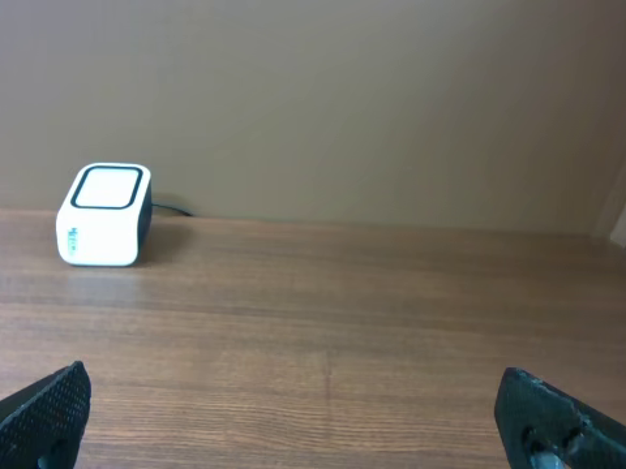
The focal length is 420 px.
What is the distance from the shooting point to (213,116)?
22.36 inches

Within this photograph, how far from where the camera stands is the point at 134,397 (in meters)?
0.313

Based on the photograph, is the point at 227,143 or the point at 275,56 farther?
the point at 227,143

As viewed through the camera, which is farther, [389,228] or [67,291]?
[389,228]

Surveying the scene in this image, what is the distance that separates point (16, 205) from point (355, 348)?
1.766 feet

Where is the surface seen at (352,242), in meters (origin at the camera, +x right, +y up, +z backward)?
(0.054, -0.012, -0.585)

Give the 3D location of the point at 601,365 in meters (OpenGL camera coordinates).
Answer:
(0.266, -0.121, -0.400)

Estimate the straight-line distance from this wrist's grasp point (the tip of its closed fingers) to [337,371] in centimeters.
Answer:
27.9

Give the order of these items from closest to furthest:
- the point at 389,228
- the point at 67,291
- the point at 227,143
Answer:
the point at 67,291
the point at 227,143
the point at 389,228

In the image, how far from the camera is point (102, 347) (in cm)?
35.8

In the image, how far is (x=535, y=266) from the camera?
57.3 cm

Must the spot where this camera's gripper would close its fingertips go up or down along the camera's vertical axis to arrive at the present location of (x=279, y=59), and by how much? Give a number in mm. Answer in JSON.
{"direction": "up", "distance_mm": 262}

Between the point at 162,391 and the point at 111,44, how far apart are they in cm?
43.5

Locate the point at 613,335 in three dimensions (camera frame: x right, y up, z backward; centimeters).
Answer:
(30.8, -10.4, -44.5)

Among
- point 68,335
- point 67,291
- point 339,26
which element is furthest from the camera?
point 339,26

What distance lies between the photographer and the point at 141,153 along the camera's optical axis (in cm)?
58.1

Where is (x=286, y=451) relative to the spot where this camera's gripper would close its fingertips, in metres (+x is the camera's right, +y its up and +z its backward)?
(-0.014, -0.113, -0.192)

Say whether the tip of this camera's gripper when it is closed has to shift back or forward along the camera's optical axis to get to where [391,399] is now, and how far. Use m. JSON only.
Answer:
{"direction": "forward", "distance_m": 0.243}

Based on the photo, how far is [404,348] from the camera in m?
0.395

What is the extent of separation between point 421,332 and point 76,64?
1.735 ft

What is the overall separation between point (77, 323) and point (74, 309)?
0.084ft

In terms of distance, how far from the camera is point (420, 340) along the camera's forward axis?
407mm

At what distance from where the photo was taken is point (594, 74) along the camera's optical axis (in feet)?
1.914

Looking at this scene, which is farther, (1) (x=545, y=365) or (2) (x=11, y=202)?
(2) (x=11, y=202)

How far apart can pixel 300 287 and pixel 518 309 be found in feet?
0.789

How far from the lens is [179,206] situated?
0.619 m

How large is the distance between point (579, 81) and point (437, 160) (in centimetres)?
21.1
